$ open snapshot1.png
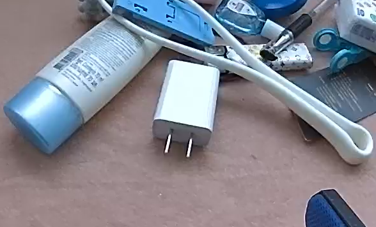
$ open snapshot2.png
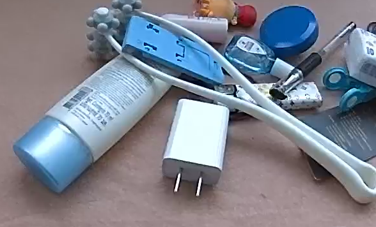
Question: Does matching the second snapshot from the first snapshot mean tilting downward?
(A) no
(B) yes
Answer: (A)

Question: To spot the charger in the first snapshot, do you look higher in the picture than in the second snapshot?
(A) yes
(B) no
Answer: (A)

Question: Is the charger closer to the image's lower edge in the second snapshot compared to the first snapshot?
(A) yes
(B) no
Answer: (A)

